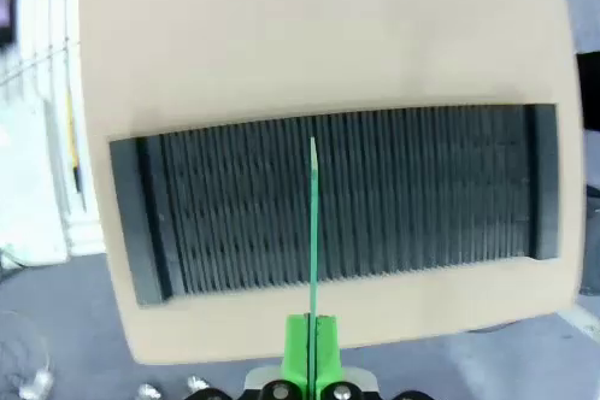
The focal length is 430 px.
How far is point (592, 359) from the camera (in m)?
1.61
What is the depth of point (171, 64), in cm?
43.1
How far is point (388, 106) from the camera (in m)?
0.45
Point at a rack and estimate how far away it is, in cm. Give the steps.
Location: (435, 201)
Edges: (330, 114), (350, 279)
Apparent size = √((350 - 330)² + (279 - 114)²) = 166 px
Actual size ≈ 17.9 cm
Depth = focal length · actual size / apparent size = 430 · 17.9 / 166 = 46.4 cm
